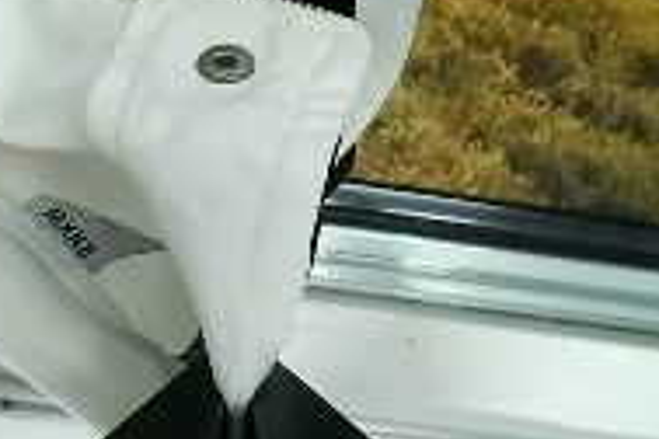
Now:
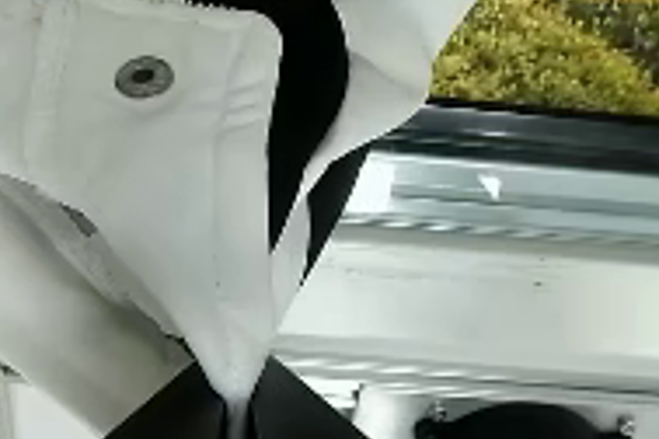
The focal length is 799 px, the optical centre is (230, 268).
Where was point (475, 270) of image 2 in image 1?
[355, 323]
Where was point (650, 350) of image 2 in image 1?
[508, 408]
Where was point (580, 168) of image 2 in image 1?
[438, 238]
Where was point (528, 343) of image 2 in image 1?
[403, 396]
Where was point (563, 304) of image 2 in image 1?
[431, 360]
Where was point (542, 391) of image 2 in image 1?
out of view
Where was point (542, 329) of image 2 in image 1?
[415, 383]
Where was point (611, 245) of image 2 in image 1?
[469, 308]
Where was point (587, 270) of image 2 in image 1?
[449, 329]
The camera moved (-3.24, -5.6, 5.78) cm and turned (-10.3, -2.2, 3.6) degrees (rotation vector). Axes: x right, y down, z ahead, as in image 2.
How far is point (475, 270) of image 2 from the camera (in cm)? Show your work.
Match in image 1: (355, 323)
Lens distortion: small
With the camera's turn undone = (355, 323) rotated by (10.3, 2.2, -3.6) degrees = (386, 170)
Shift in y = 170 - 270 = -100 px
Pixels from centre = 170 - 268 = -98 px
Depth = (focal length * move down - pixels from centre * move ahead) / shift = (799 * (-5.6) - (-98) * 5.78) / (-100) = (-4474.4 - (-566.44)) / (-100) = -3907.96 / (-100) = 39.1 cm
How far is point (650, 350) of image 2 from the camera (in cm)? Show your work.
Match in image 1: (508, 408)
Lens distortion: small
With the camera's turn undone = (508, 408) rotated by (10.3, 2.2, -3.6) degrees = (543, 245)
Shift in x = 543 - 650 = -107 px
Pixels from centre = 543 - 230 = 313 px
Depth = (focal length * move right - pixels from centre * move ahead) / shift = (799 * (-3.24) - 313 * 5.78) / (-107) = (-2588.76 - 1809.14) / (-107) = -4397.9 / (-107) = 41.1 cm
